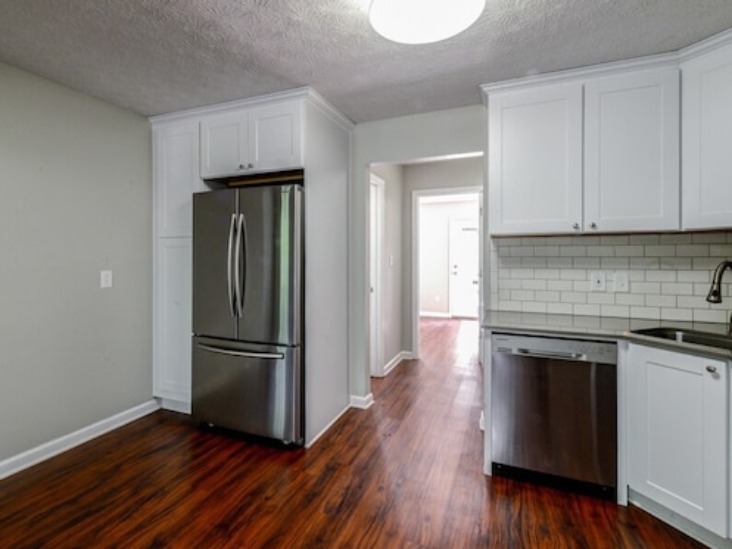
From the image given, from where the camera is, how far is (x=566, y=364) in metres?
2.22

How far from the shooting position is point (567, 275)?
2.74m

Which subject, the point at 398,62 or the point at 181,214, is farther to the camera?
the point at 181,214

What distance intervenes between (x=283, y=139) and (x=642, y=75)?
216cm

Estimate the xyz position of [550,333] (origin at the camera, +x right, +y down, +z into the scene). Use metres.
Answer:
(0.98, 0.31, 2.23)

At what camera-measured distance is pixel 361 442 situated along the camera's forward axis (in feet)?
9.21

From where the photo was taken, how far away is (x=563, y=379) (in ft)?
7.31

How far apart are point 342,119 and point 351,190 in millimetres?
580

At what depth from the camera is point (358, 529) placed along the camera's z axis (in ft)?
6.31

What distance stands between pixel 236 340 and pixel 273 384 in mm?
410

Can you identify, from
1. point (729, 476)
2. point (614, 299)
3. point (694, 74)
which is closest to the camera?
point (729, 476)

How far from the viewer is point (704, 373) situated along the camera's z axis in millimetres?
1880

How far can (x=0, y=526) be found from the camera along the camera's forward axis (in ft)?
5.83

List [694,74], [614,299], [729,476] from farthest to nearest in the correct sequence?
[614,299] → [694,74] → [729,476]

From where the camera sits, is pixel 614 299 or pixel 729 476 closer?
pixel 729 476

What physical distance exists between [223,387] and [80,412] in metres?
0.99

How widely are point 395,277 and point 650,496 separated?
3.04 metres

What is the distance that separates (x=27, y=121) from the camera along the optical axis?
220 centimetres

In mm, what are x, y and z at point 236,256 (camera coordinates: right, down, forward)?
(-916, -126, 2645)

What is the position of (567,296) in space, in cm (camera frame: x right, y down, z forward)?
(132, 14, 274)

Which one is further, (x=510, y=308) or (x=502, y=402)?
(x=510, y=308)

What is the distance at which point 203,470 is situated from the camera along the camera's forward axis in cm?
236

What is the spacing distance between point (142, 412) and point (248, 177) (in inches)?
82.6
